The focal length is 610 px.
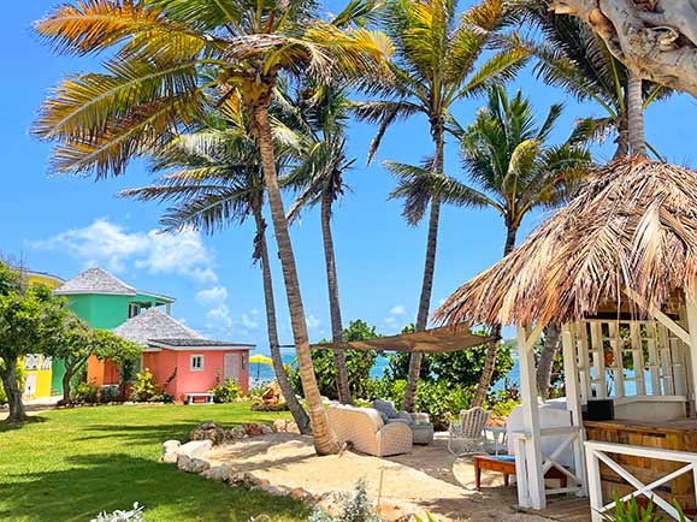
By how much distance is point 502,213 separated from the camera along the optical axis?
46.7 ft

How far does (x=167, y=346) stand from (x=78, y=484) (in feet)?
57.5

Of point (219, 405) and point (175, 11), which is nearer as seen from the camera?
point (175, 11)

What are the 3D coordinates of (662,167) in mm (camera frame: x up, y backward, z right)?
(1073, -6995, 3615)

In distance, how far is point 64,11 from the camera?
8.58m

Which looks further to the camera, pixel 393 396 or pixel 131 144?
pixel 393 396

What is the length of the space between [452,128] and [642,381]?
8.64m

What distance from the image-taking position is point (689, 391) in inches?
347

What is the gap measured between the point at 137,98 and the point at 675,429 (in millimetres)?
9054

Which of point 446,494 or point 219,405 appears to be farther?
point 219,405

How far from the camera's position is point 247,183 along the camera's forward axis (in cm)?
1575

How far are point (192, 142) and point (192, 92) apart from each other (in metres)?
4.11

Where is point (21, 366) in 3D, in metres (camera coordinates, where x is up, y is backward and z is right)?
(-4.04, -23.51, -12.57)

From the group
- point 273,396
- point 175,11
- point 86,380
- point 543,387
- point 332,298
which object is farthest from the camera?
point 86,380

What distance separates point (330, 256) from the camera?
16.6 meters

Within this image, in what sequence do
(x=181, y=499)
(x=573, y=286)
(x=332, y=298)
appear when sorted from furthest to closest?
1. (x=332, y=298)
2. (x=181, y=499)
3. (x=573, y=286)

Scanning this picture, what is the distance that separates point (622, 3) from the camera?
3.54 meters

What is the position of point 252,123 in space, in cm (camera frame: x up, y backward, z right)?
(255, -1129, -178)

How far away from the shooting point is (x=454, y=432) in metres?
11.2

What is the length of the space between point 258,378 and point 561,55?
77.7 ft

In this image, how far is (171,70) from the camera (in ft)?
33.1

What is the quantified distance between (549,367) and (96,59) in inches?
419

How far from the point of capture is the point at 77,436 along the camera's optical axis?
14882 millimetres
